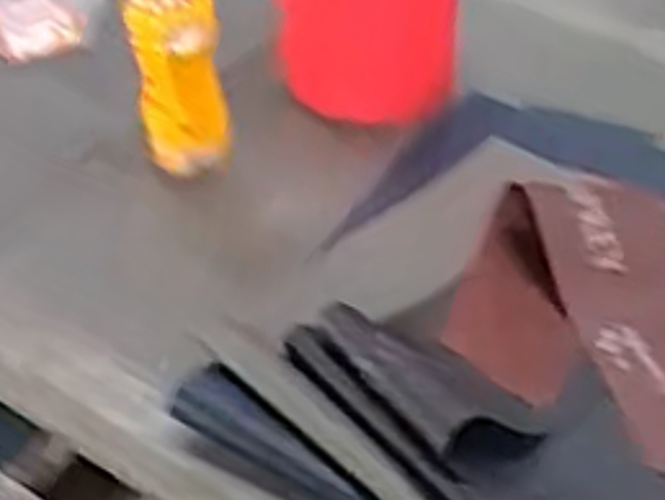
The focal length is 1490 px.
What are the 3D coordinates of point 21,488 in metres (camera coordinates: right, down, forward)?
(-0.171, 0.131, 0.844)

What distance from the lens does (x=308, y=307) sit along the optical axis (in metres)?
0.93

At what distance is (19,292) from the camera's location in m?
0.96

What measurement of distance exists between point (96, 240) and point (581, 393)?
1.119ft

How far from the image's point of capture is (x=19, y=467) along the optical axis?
88.4cm

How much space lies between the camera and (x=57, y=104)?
111.7 centimetres

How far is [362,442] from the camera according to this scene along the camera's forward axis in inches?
33.04

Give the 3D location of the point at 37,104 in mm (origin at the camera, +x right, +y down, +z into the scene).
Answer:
(-220, -109, 1118)

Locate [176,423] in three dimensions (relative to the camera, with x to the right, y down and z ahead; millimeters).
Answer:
(-91, 101, 885)

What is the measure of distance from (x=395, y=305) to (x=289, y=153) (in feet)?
0.64

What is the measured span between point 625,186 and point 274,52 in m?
0.28

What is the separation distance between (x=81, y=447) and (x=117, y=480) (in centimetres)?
3.3

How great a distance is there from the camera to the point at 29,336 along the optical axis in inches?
36.75

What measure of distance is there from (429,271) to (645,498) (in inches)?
8.12

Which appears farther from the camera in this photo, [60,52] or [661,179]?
[60,52]

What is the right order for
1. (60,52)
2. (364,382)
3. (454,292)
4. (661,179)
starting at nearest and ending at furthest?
(364,382) → (454,292) → (661,179) → (60,52)

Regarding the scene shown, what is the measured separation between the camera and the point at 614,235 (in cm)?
96.1

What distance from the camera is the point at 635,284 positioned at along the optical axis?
3.104 ft

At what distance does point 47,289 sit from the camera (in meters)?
0.97

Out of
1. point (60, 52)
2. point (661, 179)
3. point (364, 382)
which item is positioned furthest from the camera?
point (60, 52)

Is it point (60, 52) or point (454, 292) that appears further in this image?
point (60, 52)

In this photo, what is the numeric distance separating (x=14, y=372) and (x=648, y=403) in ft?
1.25
